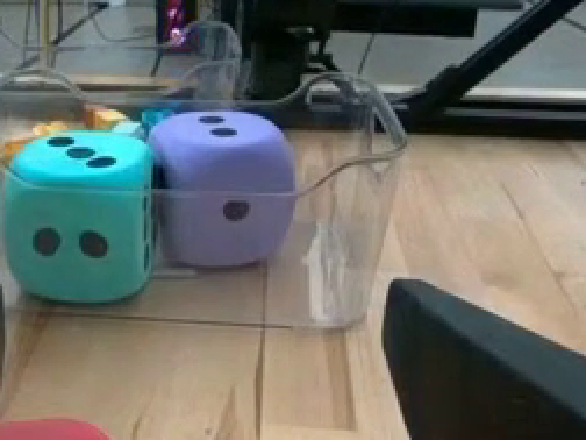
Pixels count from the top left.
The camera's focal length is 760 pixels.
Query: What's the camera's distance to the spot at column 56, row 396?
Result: 14.0 inches
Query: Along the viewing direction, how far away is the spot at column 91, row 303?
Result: 17.0 inches
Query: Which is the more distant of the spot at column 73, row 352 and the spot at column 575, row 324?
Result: The spot at column 575, row 324
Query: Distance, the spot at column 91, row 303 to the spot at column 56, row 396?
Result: 3.4 inches
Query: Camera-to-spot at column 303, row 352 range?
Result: 16.2 inches
